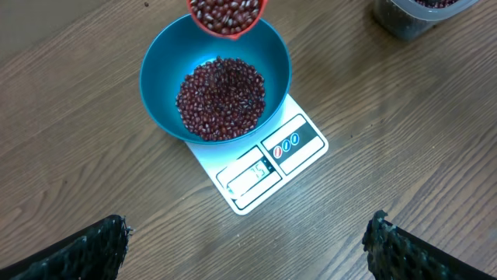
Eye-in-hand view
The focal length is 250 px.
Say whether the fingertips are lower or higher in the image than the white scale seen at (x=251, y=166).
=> Lower
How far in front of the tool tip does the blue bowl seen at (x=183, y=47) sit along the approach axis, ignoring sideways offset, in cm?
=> 27.2 centimeters
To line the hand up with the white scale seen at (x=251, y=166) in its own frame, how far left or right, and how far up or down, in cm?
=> Right: 0.2 centimeters, down: 10.2 centimeters
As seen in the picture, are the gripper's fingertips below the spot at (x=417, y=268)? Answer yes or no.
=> No
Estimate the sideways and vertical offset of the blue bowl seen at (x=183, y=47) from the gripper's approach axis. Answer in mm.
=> Left: 85 millimeters, up: 37 millimeters
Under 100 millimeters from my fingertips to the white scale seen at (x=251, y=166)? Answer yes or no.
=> No
